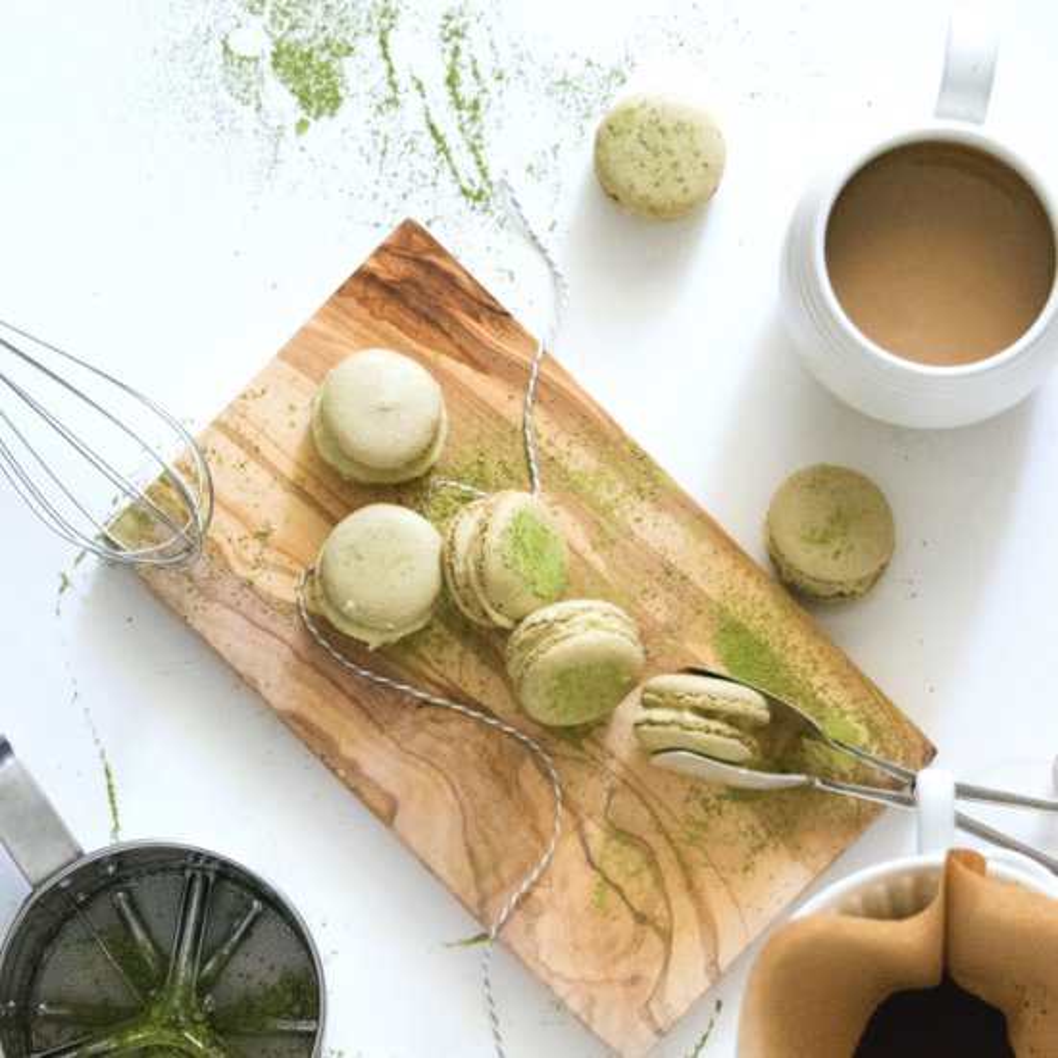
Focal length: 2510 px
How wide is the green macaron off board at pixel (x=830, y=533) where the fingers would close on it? 4cm
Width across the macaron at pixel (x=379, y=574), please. 4cm
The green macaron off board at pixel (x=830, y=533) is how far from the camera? 84cm
